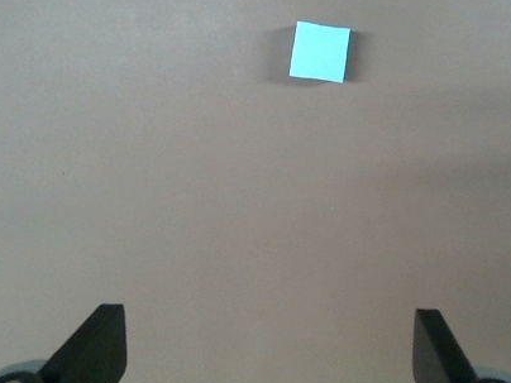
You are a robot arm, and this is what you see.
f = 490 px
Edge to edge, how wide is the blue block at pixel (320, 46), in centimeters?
5.7 cm.
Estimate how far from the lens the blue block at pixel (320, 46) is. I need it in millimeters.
534 mm.
